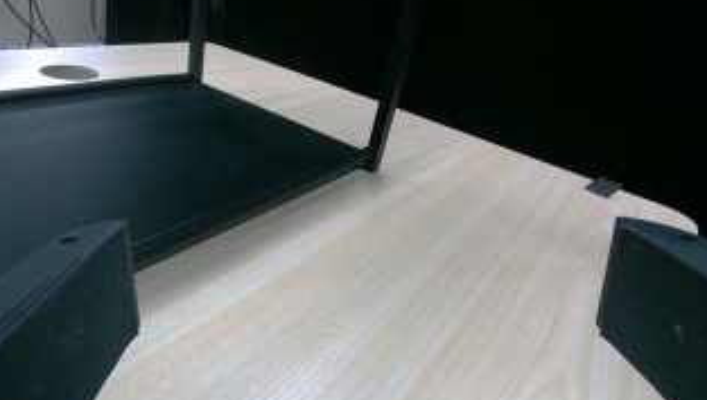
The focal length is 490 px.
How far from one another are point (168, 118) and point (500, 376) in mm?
269

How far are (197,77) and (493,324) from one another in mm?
322

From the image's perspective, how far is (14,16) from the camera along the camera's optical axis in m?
1.45

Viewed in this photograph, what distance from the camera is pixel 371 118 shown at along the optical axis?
477 mm

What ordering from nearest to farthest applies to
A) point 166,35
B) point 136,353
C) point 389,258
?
point 136,353 < point 389,258 < point 166,35

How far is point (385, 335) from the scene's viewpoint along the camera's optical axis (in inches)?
8.03

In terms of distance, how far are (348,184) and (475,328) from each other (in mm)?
140

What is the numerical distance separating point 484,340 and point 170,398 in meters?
0.13

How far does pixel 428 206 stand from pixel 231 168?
0.419 feet

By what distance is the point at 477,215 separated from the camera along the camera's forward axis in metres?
0.33

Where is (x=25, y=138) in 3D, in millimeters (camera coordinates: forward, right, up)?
(270, -188, 35)

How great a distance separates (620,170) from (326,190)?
24.04 inches

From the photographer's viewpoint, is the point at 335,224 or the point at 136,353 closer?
the point at 136,353

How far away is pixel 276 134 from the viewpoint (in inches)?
14.03

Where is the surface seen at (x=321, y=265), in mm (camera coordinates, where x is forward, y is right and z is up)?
(239, -16, -32)

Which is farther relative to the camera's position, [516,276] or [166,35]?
[166,35]

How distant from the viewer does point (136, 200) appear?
0.24 metres

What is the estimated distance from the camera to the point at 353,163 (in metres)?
0.34

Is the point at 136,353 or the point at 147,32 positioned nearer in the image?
the point at 136,353

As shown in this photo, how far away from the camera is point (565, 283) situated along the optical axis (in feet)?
0.89

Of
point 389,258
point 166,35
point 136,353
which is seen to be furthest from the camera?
point 166,35

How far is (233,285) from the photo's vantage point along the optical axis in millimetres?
212

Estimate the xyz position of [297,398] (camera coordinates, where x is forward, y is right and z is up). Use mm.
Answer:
(167, -19, -68)
